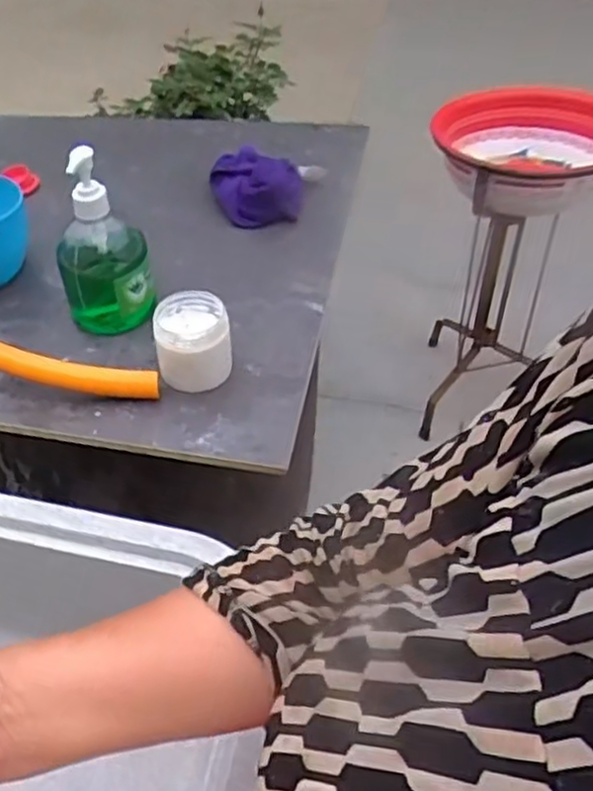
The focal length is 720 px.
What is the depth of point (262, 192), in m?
0.83
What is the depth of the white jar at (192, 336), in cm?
63.3
